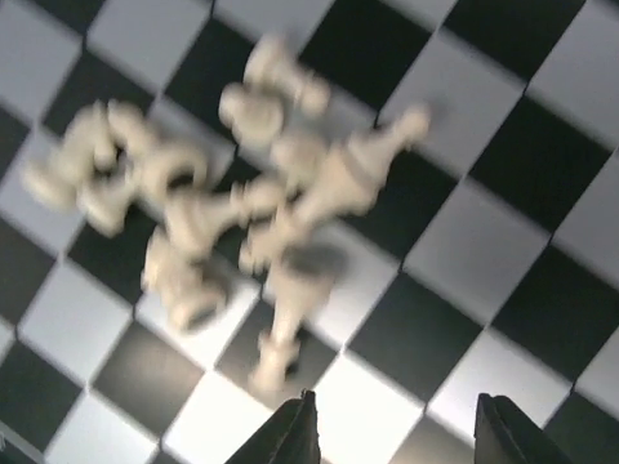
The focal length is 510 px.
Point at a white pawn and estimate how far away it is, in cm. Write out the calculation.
Location: (271, 67)
Opposite edges: (250, 53), (329, 95)
Size in the image = sqrt((329 - 250)**2 + (95 - 53)**2) = 89 px
Physical size ~ 2.5 cm
Distance from the camera = focal length * physical size / size in the image = 510 * 2.5 / 89 = 14.3 cm
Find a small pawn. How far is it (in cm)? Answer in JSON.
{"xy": [250, 112], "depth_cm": 14.2}
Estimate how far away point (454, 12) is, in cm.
14.8
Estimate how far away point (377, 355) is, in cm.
15.7
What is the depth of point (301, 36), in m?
0.154
